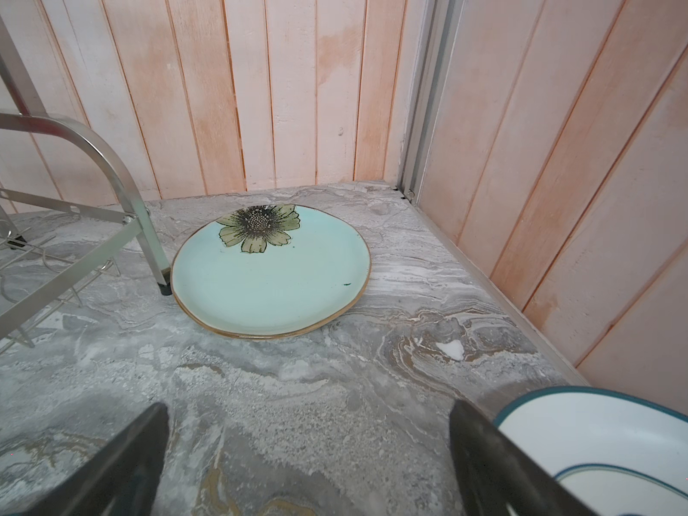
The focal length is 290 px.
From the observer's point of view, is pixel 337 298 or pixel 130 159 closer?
pixel 337 298

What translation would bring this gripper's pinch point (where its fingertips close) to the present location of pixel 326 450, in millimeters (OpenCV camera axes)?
(1, 66, 91)

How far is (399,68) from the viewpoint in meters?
0.441

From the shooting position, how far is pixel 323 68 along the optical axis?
0.410 meters

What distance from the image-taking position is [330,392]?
214 mm

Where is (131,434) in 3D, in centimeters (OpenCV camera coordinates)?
(-5.3, 4.1, 6.6)

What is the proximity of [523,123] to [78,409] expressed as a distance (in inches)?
18.45

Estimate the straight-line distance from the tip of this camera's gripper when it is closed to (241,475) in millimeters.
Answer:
116

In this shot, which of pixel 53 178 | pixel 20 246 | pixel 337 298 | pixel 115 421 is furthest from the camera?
pixel 53 178

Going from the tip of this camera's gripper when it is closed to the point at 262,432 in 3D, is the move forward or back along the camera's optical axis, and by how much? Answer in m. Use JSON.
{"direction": "forward", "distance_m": 0.094}

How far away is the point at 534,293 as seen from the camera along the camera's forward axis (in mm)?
345

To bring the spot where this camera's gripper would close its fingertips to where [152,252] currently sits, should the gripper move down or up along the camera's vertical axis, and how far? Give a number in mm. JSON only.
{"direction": "up", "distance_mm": 53}

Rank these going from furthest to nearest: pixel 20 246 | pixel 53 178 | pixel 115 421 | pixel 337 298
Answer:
pixel 53 178, pixel 20 246, pixel 337 298, pixel 115 421

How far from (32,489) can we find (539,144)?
477 mm

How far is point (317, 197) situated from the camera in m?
0.442

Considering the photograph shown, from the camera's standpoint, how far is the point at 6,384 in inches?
7.37

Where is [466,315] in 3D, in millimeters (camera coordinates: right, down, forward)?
(110, 49, 284)

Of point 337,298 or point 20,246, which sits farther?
point 20,246

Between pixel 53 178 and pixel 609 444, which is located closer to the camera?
pixel 609 444

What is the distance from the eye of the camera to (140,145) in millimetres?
386

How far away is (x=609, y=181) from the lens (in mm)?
270

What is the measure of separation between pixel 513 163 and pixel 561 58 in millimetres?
94

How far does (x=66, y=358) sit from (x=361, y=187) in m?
0.413

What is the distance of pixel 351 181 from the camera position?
0.516 m

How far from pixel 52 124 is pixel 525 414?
373mm

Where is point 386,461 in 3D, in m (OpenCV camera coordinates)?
(0.025, 0.118, 0.186)

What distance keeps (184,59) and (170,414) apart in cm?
39.6
